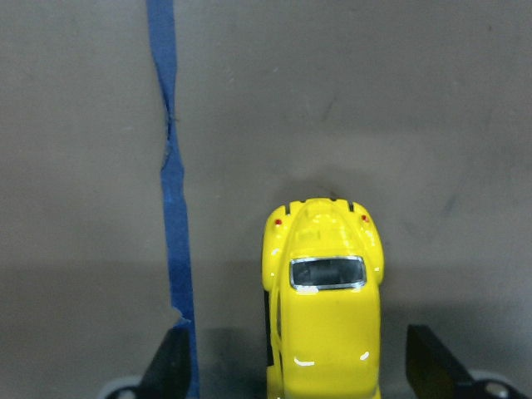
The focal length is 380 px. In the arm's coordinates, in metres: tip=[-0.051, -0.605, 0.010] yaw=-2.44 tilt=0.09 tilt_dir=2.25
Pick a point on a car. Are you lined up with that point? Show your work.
Car: pixel (322, 247)
Where the gripper would land: (297, 341)
Error right in the image ≈ 0.009 m
Error up in the image ≈ 0.045 m
Image right, in the arm's axes = (cos(yaw), sin(yaw)) = (cos(-2.44), sin(-2.44)) = (-0.764, -0.645)
Image up, in the arm's axes = (-sin(yaw), cos(yaw)) = (0.645, -0.764)
Move = error right × image right + error up × image up = 0.009 × (-0.764, -0.645) + 0.045 × (0.645, -0.764) = (0.022, -0.040) m
Goal = tip + move = (-0.051, -0.605) + (0.022, -0.040) = (-0.029, -0.645) m
Distance to move = √(0.022² + (-0.040)²) = 0.046 m
Lined up (within 0.02 m)? 0.046 ≥ 0.02, so no
